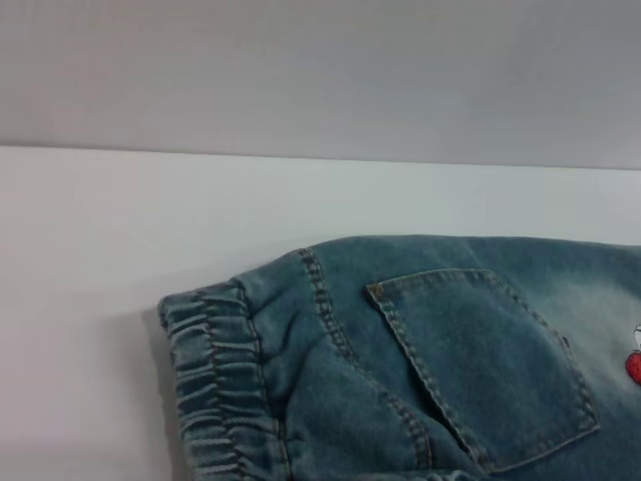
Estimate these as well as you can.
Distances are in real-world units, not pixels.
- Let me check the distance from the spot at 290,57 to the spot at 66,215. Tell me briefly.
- My estimate is 150 mm.
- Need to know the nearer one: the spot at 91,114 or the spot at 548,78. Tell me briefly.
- I'd say the spot at 91,114.
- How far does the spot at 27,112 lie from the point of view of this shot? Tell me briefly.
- Approximately 326 mm.
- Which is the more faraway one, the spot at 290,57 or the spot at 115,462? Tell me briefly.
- The spot at 290,57 is the more distant one.
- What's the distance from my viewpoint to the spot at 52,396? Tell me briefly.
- Depth: 259 mm.
